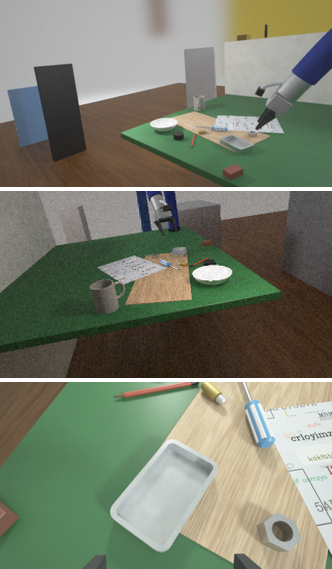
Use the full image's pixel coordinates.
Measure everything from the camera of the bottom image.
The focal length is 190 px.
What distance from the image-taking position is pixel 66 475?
22.7 cm

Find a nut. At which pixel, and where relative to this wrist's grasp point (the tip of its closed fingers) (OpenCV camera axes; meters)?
(286, 531), offset (0.122, 0.010, 0.089)

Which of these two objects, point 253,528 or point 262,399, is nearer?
point 253,528

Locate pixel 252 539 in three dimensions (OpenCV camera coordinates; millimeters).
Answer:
(91, 67, 196)

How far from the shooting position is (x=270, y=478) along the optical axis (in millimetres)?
228

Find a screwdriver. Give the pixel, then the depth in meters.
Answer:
[258,420], 0.241 meters

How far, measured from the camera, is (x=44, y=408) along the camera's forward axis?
123.3cm

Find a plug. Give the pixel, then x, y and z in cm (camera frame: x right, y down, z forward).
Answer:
(213, 393), at (6.9, -11.9, 27.1)

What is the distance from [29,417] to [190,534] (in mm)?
1419

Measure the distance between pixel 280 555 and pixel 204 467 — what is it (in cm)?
12.1

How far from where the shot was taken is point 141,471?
0.684ft

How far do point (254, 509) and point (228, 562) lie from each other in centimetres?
6.6

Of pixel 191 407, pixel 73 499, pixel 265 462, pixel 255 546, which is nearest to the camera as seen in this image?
pixel 255 546

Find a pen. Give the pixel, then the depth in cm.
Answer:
[156, 389], 28.7 cm

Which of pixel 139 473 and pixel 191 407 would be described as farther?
pixel 191 407

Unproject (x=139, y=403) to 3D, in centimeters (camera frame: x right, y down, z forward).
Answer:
(-4.0, -11.0, 28.2)

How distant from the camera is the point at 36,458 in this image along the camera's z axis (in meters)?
0.24

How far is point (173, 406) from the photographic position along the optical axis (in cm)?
28.0

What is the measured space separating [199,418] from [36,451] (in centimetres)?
22.4

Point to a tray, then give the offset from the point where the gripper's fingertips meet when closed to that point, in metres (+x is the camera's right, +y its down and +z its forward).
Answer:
(164, 494), offset (-0.004, -0.025, 0.110)

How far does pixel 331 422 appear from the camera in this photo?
26.8 cm

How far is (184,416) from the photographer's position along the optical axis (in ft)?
0.88
